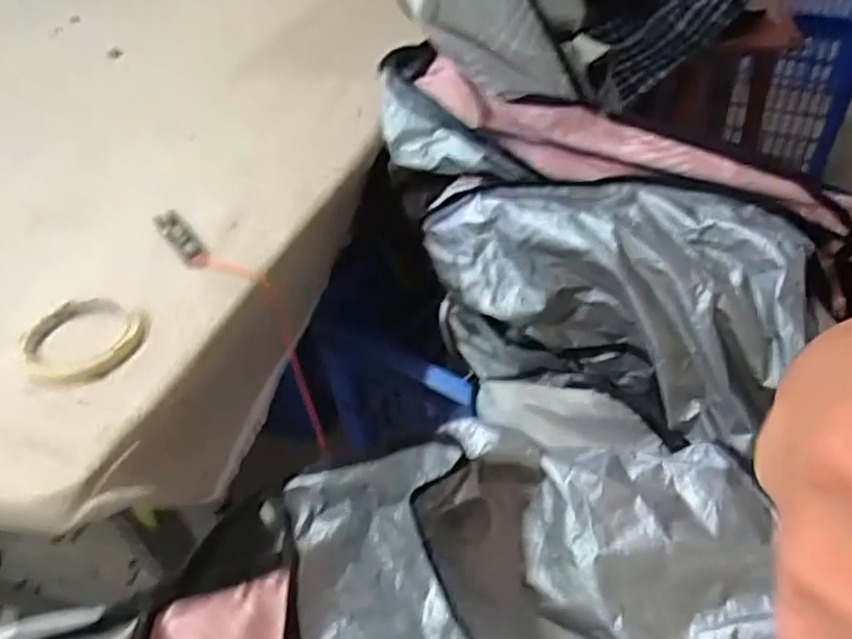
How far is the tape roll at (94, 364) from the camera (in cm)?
56.5
